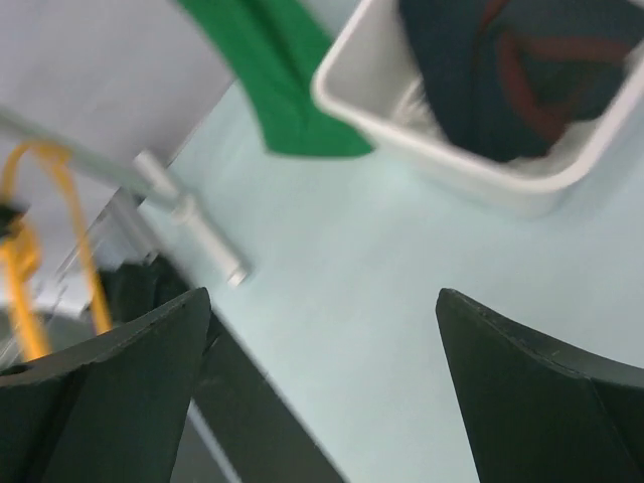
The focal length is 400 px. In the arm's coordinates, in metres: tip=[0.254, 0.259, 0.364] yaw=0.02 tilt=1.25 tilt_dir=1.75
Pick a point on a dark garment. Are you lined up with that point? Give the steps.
Dark garment: pixel (515, 69)
Going straight down, the gripper lands at: (459, 345)
Gap right in the image ≈ 0.098 m
Gap up in the image ≈ 0.256 m
Image right, in the arm's axes = (cos(yaw), sin(yaw)) = (cos(0.02), sin(0.02)) = (1.000, 0.020)
Image up, in the arm's axes = (-sin(yaw), cos(yaw)) = (-0.020, 1.000)
Move = gap right * image right + gap up * image up = 0.098 * (1.000, 0.020) + 0.256 * (-0.020, 1.000) = (0.093, 0.258) m
New position = tip + move = (0.254, 0.259) + (0.093, 0.258) = (0.347, 0.517) m
Length of the move = sqrt(0.093^2 + 0.258^2) = 0.274 m
Lined up (within 0.02 m)? 0.274 >= 0.02, so no
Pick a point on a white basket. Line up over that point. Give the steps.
White basket: pixel (367, 77)
Going straight down, the gripper lands at: (459, 345)
Gap right in the image ≈ -0.058 m
Gap up in the image ≈ 0.305 m
Image right, in the arm's axes = (cos(yaw), sin(yaw)) = (cos(0.02), sin(0.02)) = (1.000, 0.020)
Image up, in the arm's axes = (-sin(yaw), cos(yaw)) = (-0.020, 1.000)
Move = gap right * image right + gap up * image up = -0.058 * (1.000, 0.020) + 0.305 * (-0.020, 1.000) = (-0.064, 0.304) m
New position = tip + move = (0.254, 0.259) + (-0.064, 0.304) = (0.190, 0.563) m
Length of the move = sqrt((-0.064)^2 + 0.304^2) = 0.311 m
Lined up already (within 0.02 m)? 0.311 >= 0.02, so no
